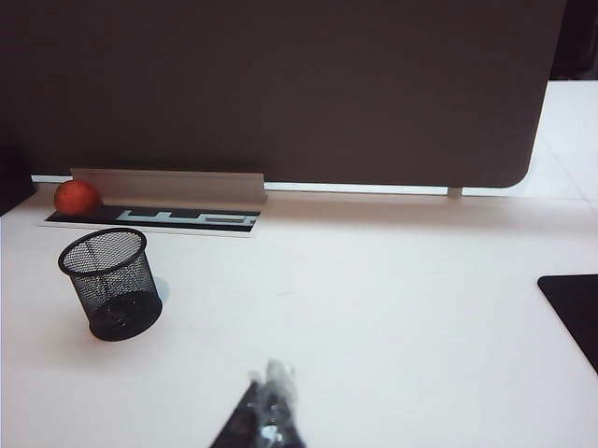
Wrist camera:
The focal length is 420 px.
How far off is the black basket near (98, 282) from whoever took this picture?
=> 0.444 meters.
